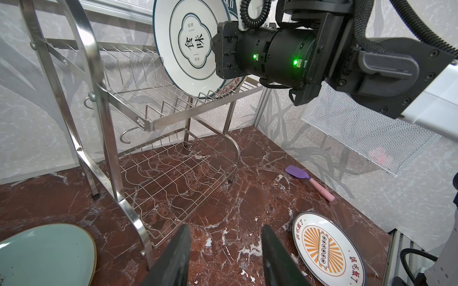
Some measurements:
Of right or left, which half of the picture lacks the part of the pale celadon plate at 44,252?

Right

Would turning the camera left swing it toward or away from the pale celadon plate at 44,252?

Toward

